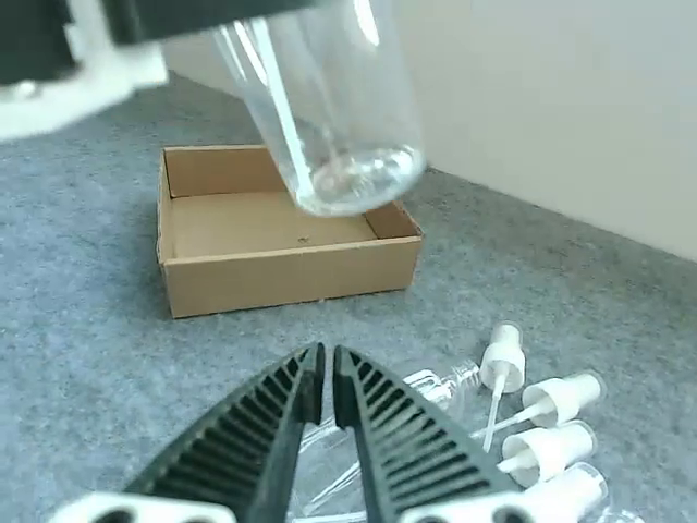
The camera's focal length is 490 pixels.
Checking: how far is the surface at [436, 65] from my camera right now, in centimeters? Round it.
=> 45 cm
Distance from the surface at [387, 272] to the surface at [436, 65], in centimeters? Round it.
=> 24 cm
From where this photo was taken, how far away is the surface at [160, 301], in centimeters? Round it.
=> 29 cm
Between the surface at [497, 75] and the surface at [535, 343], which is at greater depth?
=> the surface at [497, 75]
